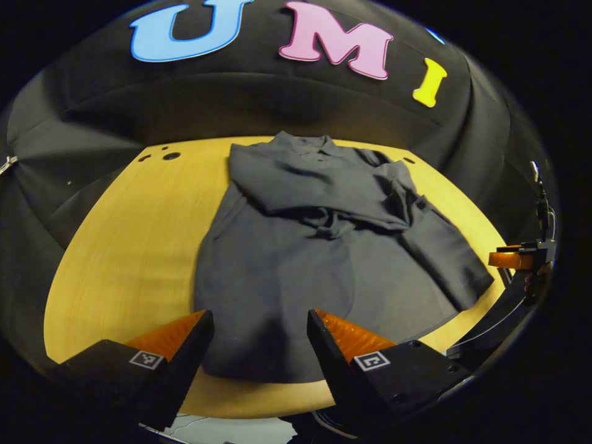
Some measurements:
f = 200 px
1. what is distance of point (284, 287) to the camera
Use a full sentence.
The range from the camera to point (284, 287) is 21.6 centimeters.
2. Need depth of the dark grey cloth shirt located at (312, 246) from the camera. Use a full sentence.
The depth of the dark grey cloth shirt located at (312, 246) is 26.5 centimeters.
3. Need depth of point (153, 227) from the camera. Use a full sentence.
The camera is separated from point (153, 227) by 25.4 centimeters.
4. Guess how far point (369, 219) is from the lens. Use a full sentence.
The camera is separated from point (369, 219) by 29.3 centimeters.
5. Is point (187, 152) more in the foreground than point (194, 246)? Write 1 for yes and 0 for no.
0
